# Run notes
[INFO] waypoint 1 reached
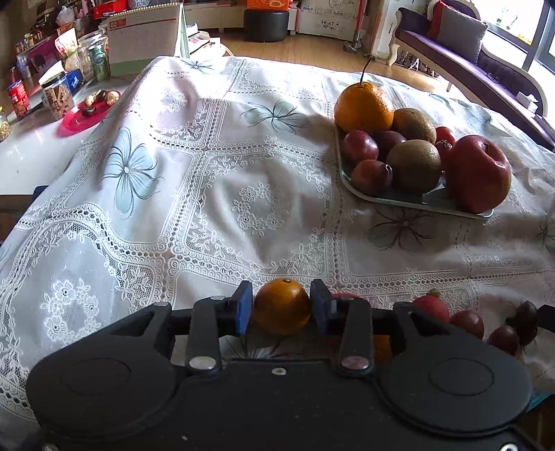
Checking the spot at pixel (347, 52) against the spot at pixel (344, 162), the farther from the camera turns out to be the spot at pixel (347, 52).
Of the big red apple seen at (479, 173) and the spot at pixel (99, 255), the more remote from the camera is the big red apple seen at (479, 173).
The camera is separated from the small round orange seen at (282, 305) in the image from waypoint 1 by 13.8 centimeters.
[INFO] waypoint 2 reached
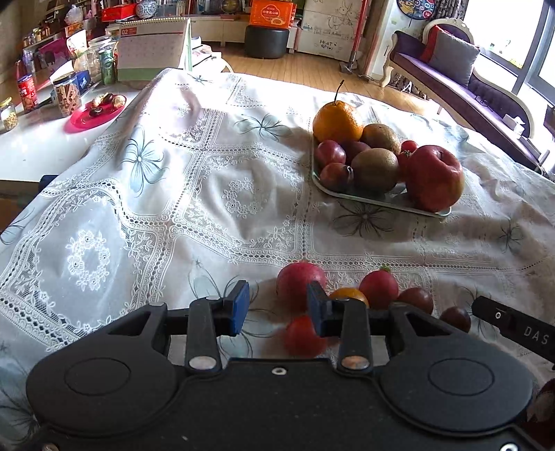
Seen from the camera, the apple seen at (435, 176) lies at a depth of 24.4 centimeters.
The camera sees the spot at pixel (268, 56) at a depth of 195.3 centimeters.
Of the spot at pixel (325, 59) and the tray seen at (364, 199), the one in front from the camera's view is the tray seen at (364, 199).
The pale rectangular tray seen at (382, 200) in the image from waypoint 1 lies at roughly 21.3 centimeters from the camera.
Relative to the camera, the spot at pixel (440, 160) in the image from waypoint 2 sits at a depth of 24.4 centimeters.
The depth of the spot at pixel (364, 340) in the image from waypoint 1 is 7.0 centimeters.
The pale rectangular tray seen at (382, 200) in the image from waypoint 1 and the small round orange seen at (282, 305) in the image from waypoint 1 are 13.3 centimeters apart.
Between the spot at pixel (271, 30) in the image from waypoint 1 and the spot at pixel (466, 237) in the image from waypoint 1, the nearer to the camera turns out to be the spot at pixel (466, 237) in the image from waypoint 1.
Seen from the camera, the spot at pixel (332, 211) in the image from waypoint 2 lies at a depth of 27.4 centimeters.
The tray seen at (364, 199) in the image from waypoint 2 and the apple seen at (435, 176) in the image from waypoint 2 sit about 8.6 centimeters from each other.
